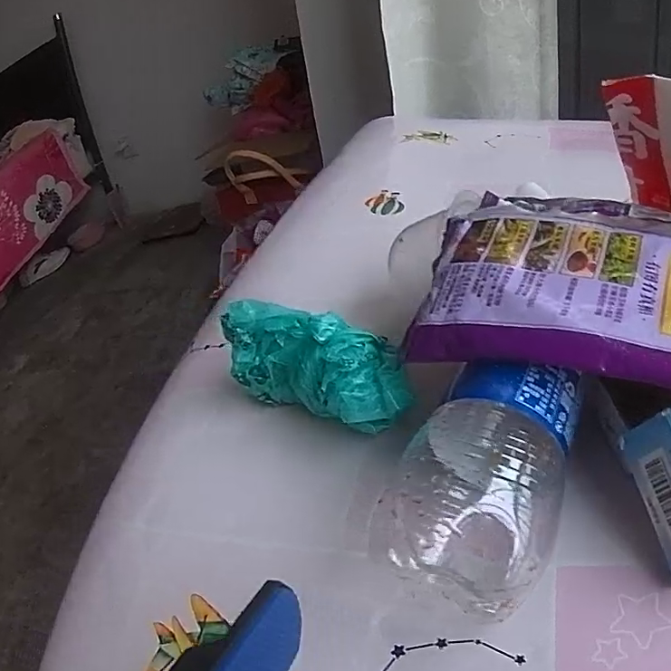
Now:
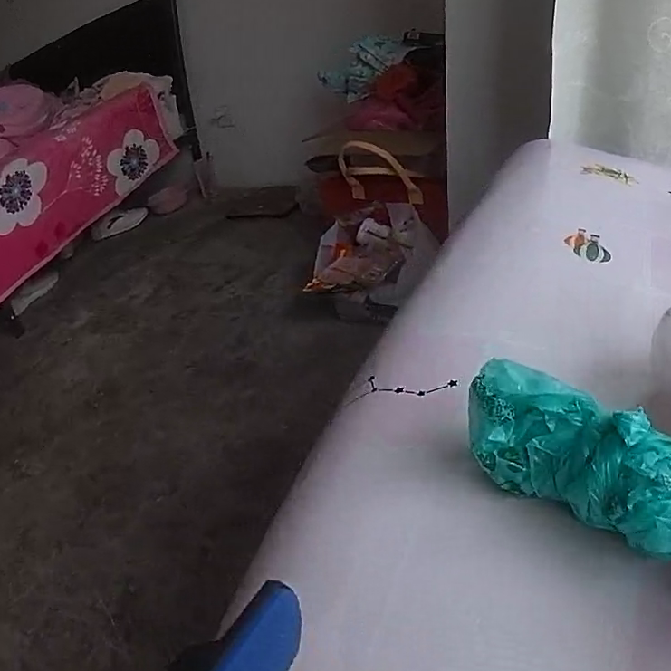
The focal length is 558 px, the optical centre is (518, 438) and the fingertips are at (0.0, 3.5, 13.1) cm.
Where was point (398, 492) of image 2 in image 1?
[193, 418]
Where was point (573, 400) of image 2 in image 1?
[295, 318]
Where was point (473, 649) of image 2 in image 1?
[228, 520]
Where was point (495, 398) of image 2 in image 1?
[234, 328]
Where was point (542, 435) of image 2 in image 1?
[275, 351]
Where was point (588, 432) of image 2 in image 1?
[300, 340]
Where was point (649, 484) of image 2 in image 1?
[334, 367]
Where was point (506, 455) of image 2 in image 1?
[254, 372]
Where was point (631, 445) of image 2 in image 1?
[323, 341]
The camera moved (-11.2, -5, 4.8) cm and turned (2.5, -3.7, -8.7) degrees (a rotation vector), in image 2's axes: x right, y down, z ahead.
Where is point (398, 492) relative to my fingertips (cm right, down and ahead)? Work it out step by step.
In image 1: (193, 418)
Lens distortion: too large to triangulate
Depth ≈ 25.0 cm
Right of the camera = (x - centre x) · depth / focal length = (398 - 518) · 25.0 / 558 = -5.4 cm
Down from the camera = (y - centre y) · depth / focal length = (492 - 438) · 25.0 / 558 = 2.4 cm
Offset = (right, down, depth) - fingertips = (-5.4, 2.4, 25.0) - (0.0, 3.5, 13.1) = (-5.4, -1.1, 11.9) cm
Would the fingertips close on that exact spot? no
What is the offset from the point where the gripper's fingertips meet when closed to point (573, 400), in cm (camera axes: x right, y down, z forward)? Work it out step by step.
In image 1: (295, 318)
Lens distortion: too large to triangulate
Depth ≈ 22.9 cm
Right of the camera = (x - centre x) · depth / focal length = (573 - 518) · 22.9 / 558 = 2.3 cm
Down from the camera = (y - centre y) · depth / focal length = (400 - 438) · 22.9 / 558 = -1.6 cm
Offset = (right, down, depth) - fingertips = (2.3, -1.6, 22.9) - (0.0, 3.5, 13.1) = (2.3, -5.1, 9.8) cm
Would the fingertips close on that exact spot? no
